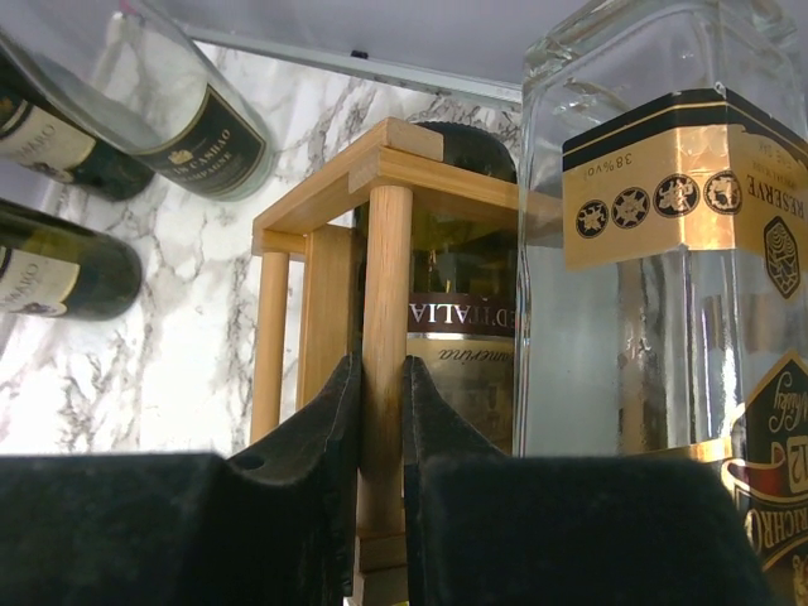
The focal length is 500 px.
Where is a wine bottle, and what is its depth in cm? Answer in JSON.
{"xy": [68, 270], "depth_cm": 33.9}
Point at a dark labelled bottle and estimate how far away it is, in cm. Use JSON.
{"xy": [461, 327], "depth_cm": 17.1}
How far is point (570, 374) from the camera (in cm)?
12.9
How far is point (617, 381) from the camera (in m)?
0.117
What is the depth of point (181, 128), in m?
0.299
